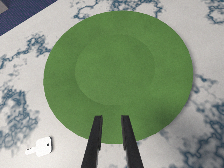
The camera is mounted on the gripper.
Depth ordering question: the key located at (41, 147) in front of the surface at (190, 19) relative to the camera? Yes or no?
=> Yes
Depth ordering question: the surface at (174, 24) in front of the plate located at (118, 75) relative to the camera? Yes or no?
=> No
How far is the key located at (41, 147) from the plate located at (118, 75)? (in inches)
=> It comes to 6.7 in.
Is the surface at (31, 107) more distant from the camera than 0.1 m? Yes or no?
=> Yes
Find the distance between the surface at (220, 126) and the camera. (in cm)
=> About 16.2 cm.
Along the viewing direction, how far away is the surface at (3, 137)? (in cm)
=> About 19.2 cm.
